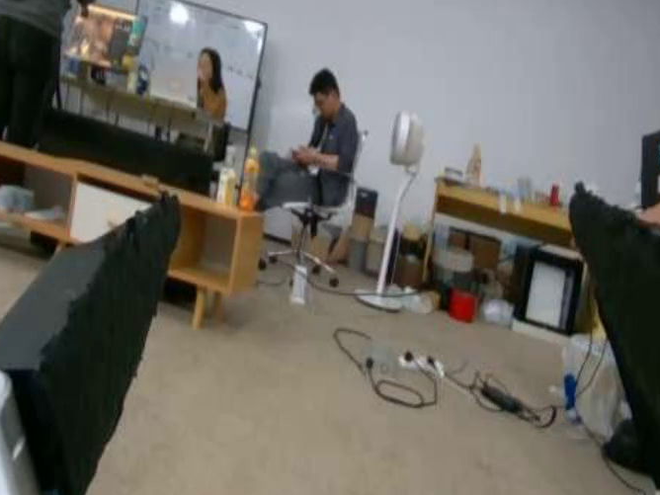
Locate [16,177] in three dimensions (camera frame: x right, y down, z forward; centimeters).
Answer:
(-138.6, -23.6, 212.7)

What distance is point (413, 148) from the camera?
9.725ft

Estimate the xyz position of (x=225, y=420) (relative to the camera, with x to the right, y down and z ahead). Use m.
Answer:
(-0.284, 0.354, 1.346)

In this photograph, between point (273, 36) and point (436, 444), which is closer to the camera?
point (436, 444)

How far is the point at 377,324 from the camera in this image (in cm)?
266.8

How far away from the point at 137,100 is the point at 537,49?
3.376 meters

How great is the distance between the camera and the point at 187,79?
3028 millimetres

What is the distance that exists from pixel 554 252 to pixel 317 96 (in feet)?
6.477

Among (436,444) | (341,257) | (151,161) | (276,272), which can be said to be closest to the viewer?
(436,444)

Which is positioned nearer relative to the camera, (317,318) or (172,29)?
(317,318)

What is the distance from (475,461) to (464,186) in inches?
92.44

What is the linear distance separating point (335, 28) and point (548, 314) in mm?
2666

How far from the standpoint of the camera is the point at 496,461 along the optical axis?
151.9cm

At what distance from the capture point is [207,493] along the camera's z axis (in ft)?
3.457

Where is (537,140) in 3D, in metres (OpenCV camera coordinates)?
(1.882, -0.730, 4.200)

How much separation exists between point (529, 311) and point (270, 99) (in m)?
2.712

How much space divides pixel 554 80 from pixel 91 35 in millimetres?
3764

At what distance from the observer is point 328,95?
3.230 metres

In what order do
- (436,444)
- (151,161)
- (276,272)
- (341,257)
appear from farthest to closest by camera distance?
(341,257), (276,272), (151,161), (436,444)

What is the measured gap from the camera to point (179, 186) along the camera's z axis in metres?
2.147

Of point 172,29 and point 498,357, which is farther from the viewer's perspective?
point 172,29

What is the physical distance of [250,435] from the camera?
1.315 m

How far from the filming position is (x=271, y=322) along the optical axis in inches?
89.02
